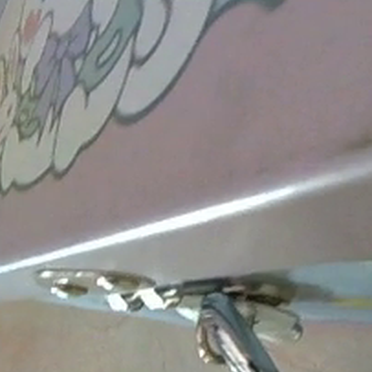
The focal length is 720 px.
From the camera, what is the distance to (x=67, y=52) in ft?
0.313

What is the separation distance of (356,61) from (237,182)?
0.013 m

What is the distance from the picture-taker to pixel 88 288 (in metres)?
0.097

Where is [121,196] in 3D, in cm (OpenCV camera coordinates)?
(-0.6, 0.1, 6.7)

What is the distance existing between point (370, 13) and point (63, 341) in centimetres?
25.7

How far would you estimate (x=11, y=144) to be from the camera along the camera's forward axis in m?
0.108

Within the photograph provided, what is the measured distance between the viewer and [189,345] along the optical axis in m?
0.198

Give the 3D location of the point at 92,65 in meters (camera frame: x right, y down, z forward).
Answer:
(-0.010, -0.014, 0.085)

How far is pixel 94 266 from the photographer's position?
8.1 cm

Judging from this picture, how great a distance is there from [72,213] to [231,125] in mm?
30

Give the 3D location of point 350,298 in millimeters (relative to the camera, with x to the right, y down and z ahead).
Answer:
(22, 15, 92)

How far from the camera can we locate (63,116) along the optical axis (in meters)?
0.089

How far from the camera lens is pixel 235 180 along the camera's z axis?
0.166 ft

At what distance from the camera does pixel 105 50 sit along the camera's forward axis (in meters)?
0.082

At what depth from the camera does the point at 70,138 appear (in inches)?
3.33

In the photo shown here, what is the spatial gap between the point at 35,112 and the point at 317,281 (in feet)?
0.150
